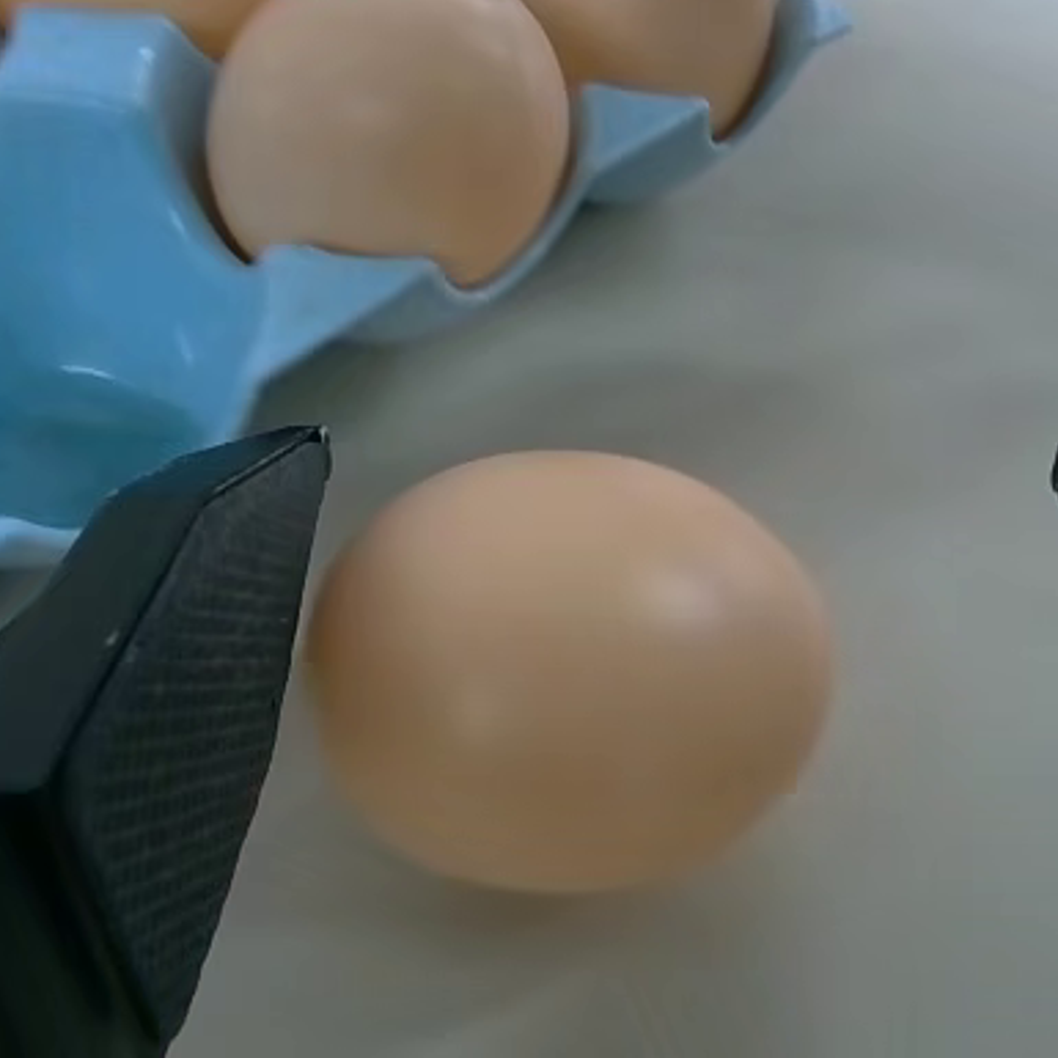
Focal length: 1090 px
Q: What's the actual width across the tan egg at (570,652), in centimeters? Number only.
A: 4.7
